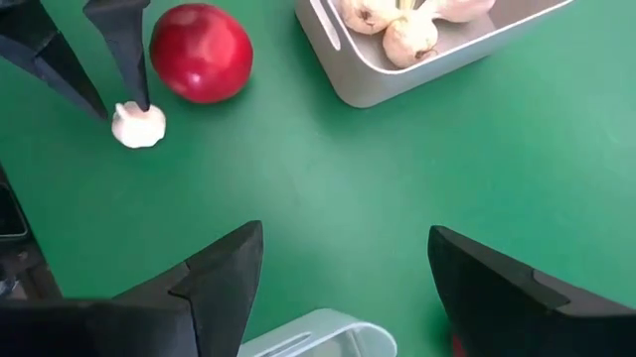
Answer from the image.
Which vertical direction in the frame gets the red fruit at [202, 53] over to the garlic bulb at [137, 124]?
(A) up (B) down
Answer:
B
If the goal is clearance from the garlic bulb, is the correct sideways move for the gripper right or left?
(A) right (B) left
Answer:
A
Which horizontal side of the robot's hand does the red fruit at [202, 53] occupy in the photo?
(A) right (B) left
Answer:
B
